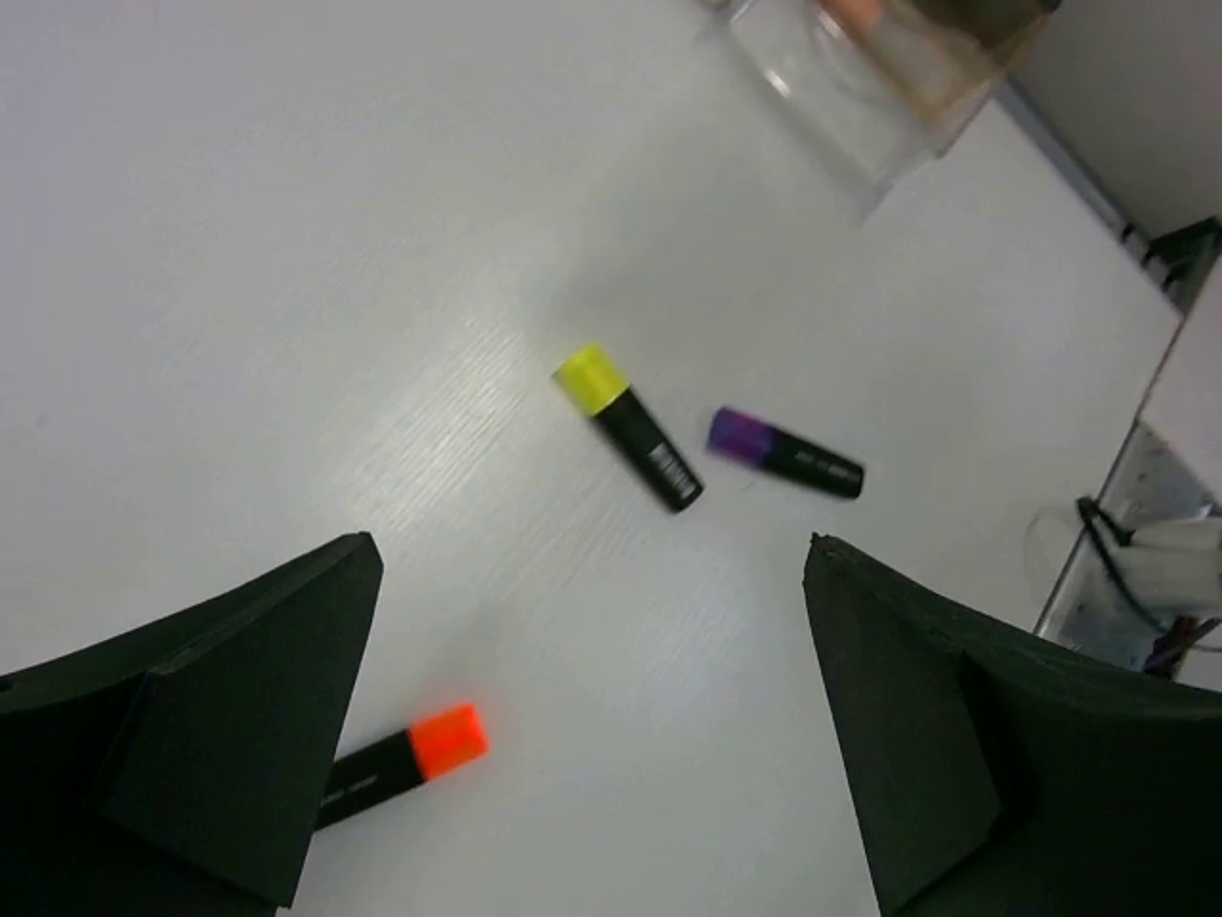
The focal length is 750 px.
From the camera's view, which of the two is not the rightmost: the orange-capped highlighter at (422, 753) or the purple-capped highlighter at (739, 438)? the orange-capped highlighter
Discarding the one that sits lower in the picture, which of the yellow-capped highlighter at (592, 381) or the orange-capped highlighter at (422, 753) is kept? the yellow-capped highlighter
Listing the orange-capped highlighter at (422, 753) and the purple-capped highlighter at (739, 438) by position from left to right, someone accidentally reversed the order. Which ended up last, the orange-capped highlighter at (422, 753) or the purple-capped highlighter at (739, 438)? the orange-capped highlighter
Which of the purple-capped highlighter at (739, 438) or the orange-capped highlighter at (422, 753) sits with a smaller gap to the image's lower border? the orange-capped highlighter
